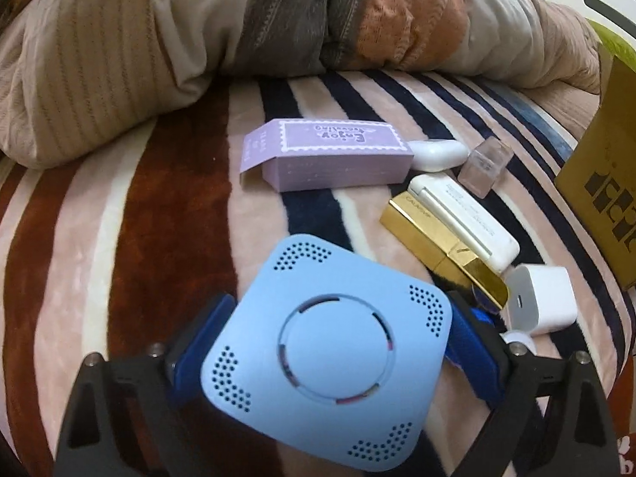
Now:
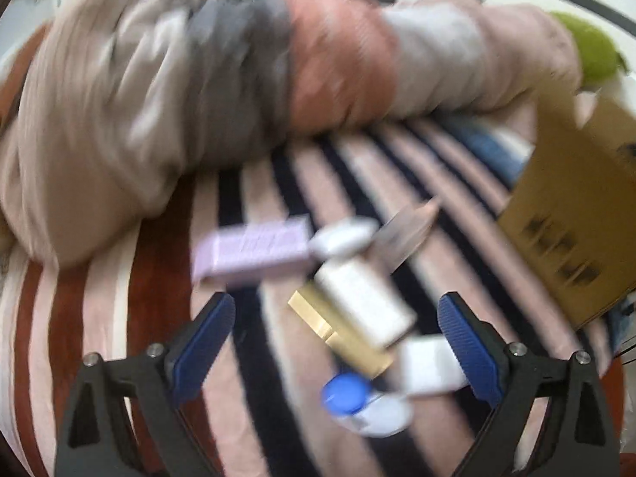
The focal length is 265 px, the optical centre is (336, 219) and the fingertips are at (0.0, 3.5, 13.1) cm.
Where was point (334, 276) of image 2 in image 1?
[433, 189]
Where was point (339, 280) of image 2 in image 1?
[441, 193]
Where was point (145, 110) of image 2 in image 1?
out of view
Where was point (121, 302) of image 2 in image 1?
[114, 211]
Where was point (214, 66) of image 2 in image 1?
out of view
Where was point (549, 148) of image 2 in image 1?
[619, 103]
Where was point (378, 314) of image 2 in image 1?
[492, 234]
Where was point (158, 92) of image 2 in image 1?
out of view
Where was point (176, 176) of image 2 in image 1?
[219, 67]
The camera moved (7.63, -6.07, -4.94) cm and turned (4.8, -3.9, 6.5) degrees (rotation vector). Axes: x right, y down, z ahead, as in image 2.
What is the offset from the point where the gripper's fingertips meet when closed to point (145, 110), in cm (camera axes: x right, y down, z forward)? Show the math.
Match in image 1: out of view, so can't triangulate
Estimated depth: about 17.0 cm
Right of the camera: about -16.5 cm
Down from the camera: about -9.4 cm
From the fingertips = (right, down, depth) - fingertips = (-16.5, -9.4, 17.0) - (0.0, 3.5, 13.1) = (-16.5, -12.9, 3.9) cm
Between the fingers? no
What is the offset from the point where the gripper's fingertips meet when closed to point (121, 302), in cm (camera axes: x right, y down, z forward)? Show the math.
Match in image 1: (114, 211)
Lens distortion: too large to triangulate
Estimated depth: about 19.0 cm
Right of the camera: about -21.7 cm
Down from the camera: about 8.4 cm
From the fingertips = (right, down, depth) - fingertips = (-21.7, 8.4, 19.0) - (0.0, 3.5, 13.1) = (-21.7, 4.9, 5.9) cm
Between the fingers? no
